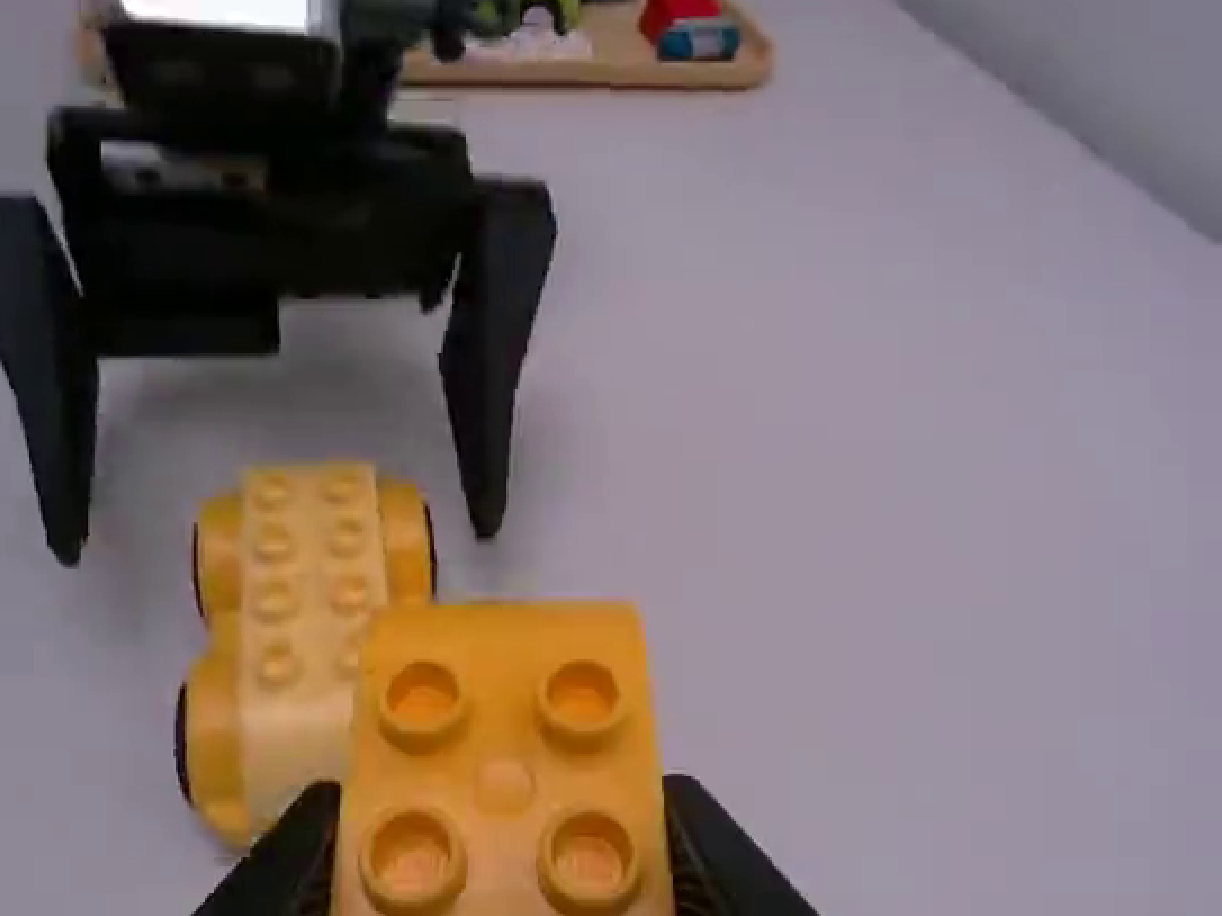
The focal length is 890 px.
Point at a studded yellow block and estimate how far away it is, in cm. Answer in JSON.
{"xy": [498, 874], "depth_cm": 8.2}
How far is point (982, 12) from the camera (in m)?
0.570
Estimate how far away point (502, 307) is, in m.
0.215
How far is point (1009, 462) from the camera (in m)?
0.298
